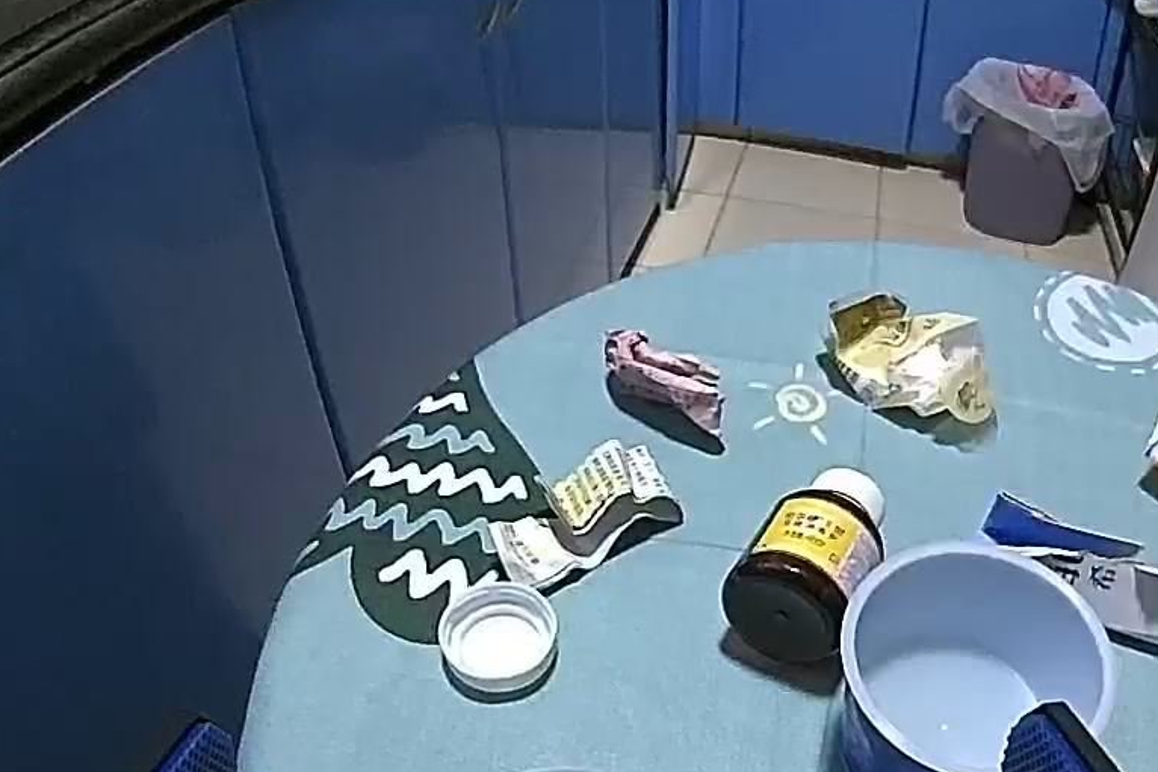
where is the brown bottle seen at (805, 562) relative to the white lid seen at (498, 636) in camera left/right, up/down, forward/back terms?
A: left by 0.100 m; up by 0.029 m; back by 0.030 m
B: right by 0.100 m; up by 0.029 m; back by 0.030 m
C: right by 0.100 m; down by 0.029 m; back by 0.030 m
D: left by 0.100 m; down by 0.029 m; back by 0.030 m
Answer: B: right by 0.100 m; up by 0.029 m; back by 0.030 m
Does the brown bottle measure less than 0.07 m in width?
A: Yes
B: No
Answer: A: Yes
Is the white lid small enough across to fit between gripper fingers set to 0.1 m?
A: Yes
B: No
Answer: A: Yes
